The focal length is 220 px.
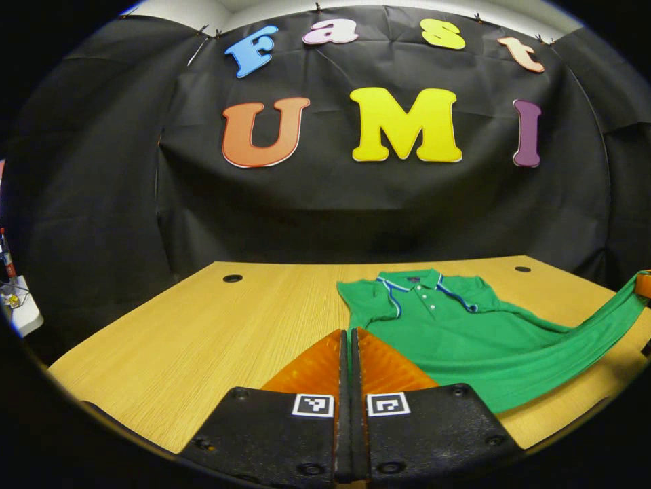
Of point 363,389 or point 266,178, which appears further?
point 266,178

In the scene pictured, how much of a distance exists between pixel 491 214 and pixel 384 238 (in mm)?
420

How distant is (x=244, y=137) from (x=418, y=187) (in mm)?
610

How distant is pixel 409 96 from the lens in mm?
522

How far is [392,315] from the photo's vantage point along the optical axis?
29.7cm

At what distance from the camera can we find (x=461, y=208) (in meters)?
0.611

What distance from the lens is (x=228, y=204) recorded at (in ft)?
2.222

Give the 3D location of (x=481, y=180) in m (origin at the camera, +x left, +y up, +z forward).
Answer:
(-0.525, 0.250, 0.570)

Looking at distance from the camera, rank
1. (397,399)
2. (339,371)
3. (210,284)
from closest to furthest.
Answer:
1. (397,399)
2. (339,371)
3. (210,284)

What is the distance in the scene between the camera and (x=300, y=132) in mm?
616

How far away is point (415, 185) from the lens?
60.7cm

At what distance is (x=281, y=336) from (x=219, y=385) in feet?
0.414

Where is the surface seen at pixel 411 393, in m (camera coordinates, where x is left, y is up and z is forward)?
(-0.033, -0.068, 0.063)

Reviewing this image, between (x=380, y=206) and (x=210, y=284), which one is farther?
(x=380, y=206)

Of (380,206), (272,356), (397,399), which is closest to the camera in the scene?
(397,399)

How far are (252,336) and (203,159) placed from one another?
688mm

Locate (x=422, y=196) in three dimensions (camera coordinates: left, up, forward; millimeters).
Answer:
(-296, 170, 611)

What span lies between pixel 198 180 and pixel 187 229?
0.208 metres

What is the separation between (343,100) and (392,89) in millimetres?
174

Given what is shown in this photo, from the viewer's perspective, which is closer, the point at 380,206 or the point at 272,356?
the point at 272,356

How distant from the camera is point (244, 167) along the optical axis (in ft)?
2.121

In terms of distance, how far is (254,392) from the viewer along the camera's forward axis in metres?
0.068

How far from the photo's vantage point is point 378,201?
634 mm
